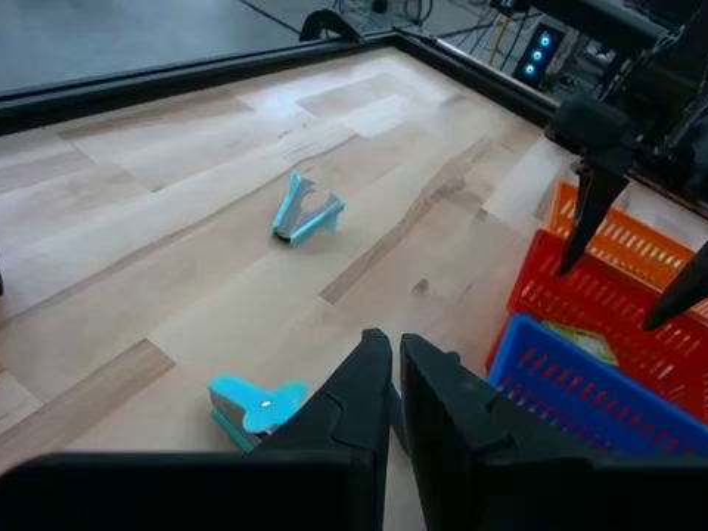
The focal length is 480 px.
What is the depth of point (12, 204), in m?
0.299
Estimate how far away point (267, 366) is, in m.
0.270
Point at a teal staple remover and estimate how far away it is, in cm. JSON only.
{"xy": [297, 221], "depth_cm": 35.3}
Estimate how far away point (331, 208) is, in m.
0.358
